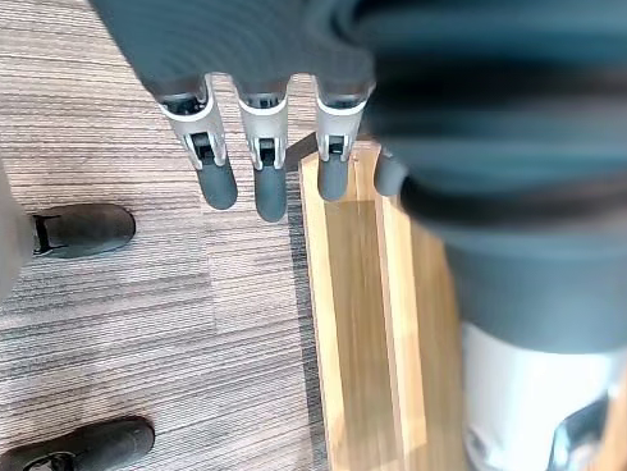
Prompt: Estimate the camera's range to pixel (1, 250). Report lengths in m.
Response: It's 0.179 meters away.

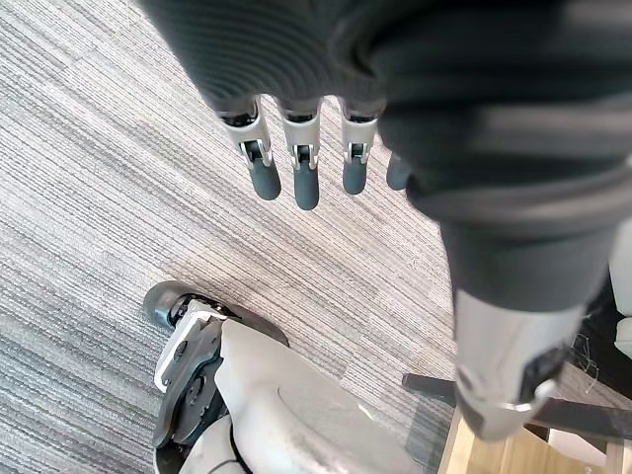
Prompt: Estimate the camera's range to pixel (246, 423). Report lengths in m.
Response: It's 0.086 meters away.

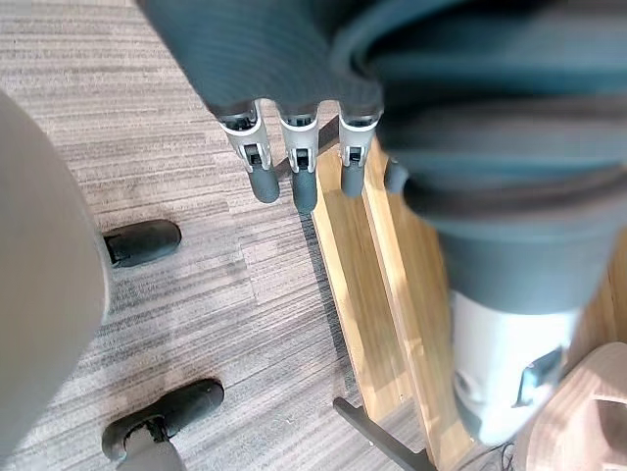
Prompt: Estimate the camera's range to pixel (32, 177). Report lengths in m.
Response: It's 0.144 meters away.

